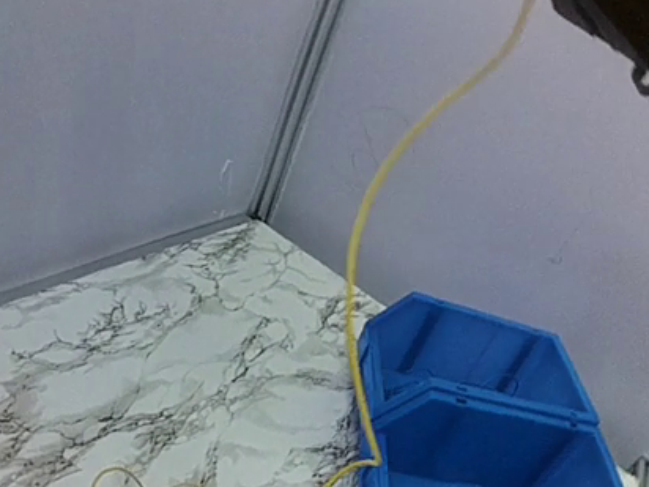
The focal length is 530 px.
1. Is point 463,443 nearer the camera than point 265,26 is? Return JSON.
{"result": true}
2. So how far is point 632,361 from point 76,230 in cm? Return JSON.
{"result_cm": 73.9}
3. Point 632,361 — depth in cm? Return JSON.
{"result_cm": 62.7}
4. Is point 520,309 at a shallower depth than point 627,223? Return JSON.
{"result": false}
5. What's the camera's distance to point 76,230 in cm? Return JSON.
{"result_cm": 59.6}
6. Give the depth of point 600,286 relative to the camera. Give it in cm. Return JSON.
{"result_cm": 63.6}
7. Distance from point 627,223 to point 265,26 in cm? Return JSON.
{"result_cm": 53.8}
